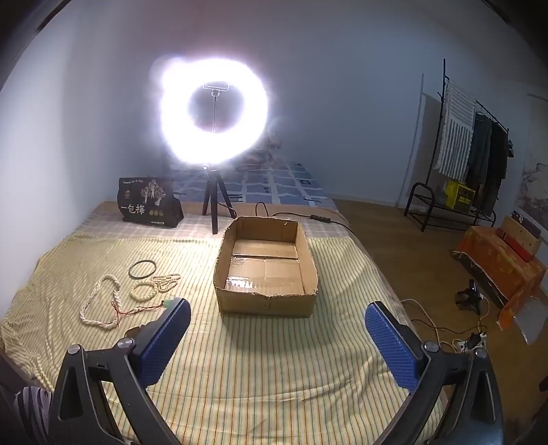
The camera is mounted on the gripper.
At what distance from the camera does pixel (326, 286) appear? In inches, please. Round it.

17 inches

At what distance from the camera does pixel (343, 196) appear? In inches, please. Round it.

78 inches

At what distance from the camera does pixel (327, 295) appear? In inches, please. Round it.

16 inches

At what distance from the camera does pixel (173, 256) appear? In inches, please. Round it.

18 inches

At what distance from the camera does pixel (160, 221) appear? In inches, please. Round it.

22 inches

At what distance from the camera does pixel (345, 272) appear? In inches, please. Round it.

18 inches

